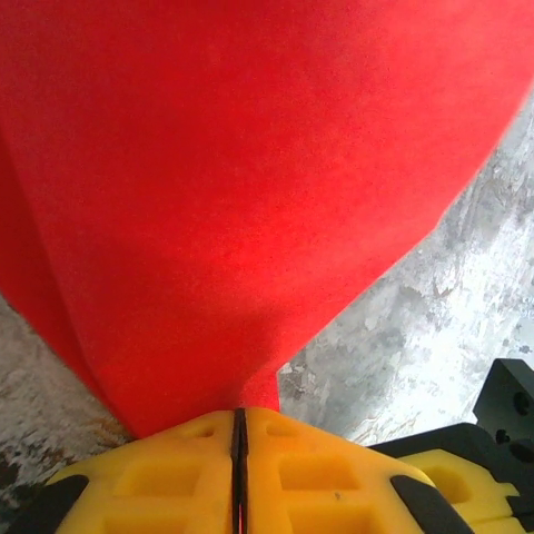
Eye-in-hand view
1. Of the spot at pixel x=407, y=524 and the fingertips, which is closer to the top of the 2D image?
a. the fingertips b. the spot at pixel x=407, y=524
a. the fingertips
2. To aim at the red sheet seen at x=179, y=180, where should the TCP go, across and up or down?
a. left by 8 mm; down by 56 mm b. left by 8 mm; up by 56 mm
b. left by 8 mm; up by 56 mm
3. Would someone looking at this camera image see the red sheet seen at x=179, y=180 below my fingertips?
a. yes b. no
b. no
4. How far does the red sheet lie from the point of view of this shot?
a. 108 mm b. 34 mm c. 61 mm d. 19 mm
c. 61 mm
